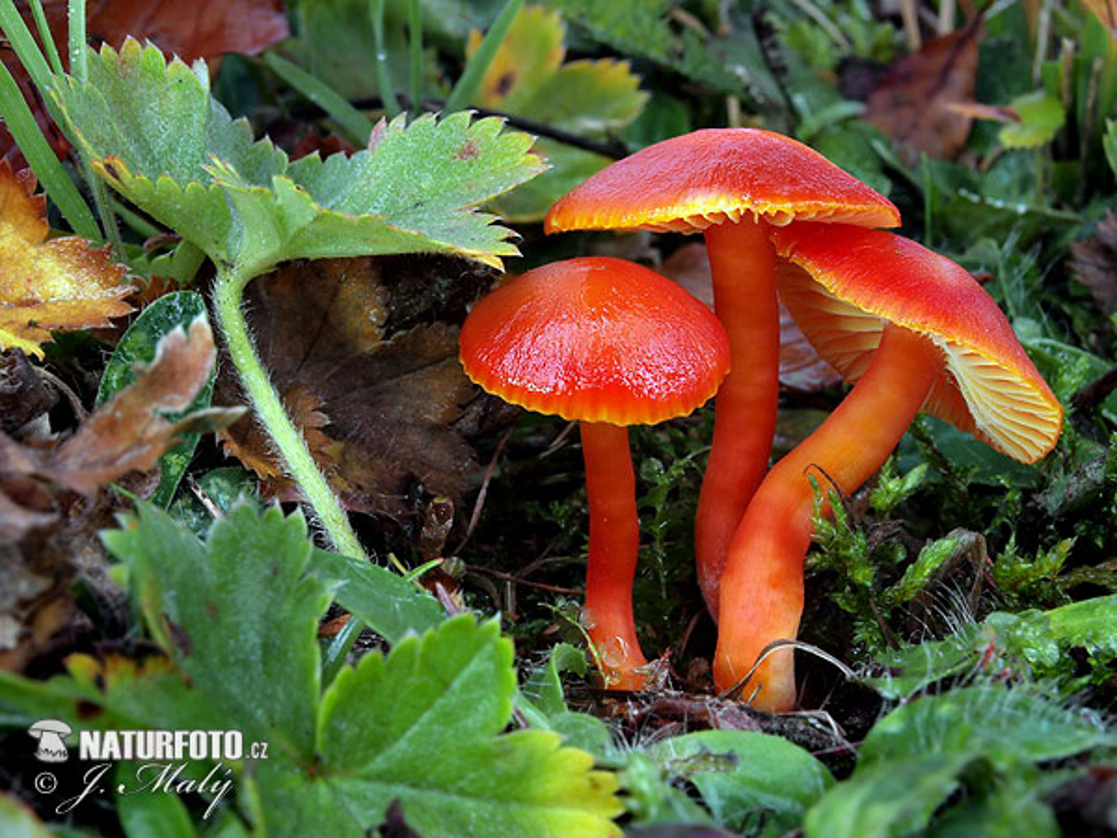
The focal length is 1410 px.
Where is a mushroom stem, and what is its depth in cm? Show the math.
Pixel: (740, 390)
Opposite edges: (713, 617), (754, 218)
Span in pixels = √((754 − 713)² + (617 − 218)²) = 401 px
True span ≈ 3.9 cm
Distance = focal length × true span ÷ span in pixels = 1410 × 3.9 ÷ 401 = 13.7 cm
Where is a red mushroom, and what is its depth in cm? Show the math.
Pixel: (896, 377)
Opposite edges: (725, 686), (948, 261)
Span in pixels = √((948 − 725)² + (686 − 261)²) = 480 px
True span ≈ 4.5 cm
Distance = focal length × true span ÷ span in pixels = 1410 × 4.5 ÷ 480 = 13.2 cm
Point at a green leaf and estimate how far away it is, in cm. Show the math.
Pixel: (280, 194)
Opposite edges: (67, 120), (507, 231)
Span in pixels = √((507 − 67)² + (231 − 120)²) = 454 px
True span ≈ 3.9 cm
Distance = focal length × true span ÷ span in pixels = 1410 × 3.9 ÷ 454 = 12.1 cm
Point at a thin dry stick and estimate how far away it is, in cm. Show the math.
Pixel: (773, 650)
Opposite edges: (719, 695), (829, 652)
Span in pixels = √((829 − 719)² + (695 − 652)²) = 118 px
True span ≈ 1.1 cm
Distance = focal length × true span ÷ span in pixels = 1410 × 1.1 ÷ 118 = 13.1 cm
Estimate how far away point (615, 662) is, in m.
0.135
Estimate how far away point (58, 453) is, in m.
0.101
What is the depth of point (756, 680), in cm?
12.9
